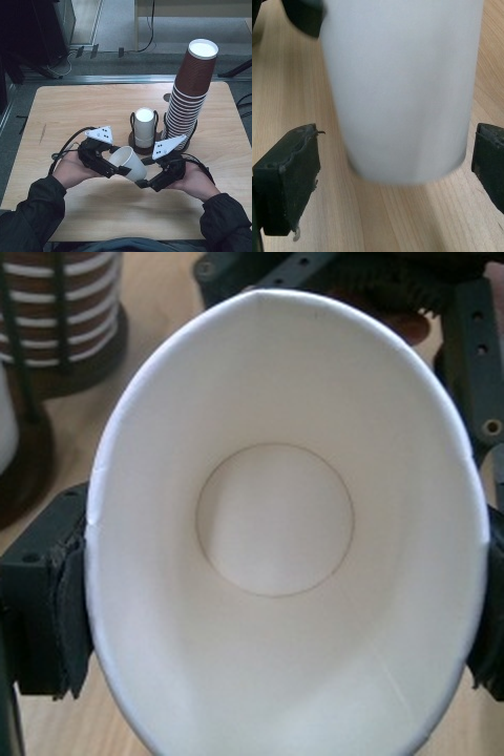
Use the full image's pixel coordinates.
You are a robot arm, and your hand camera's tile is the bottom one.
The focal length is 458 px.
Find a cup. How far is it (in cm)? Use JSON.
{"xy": [288, 525], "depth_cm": 13.3}
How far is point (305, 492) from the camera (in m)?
0.13
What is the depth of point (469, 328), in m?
0.14
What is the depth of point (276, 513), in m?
0.13
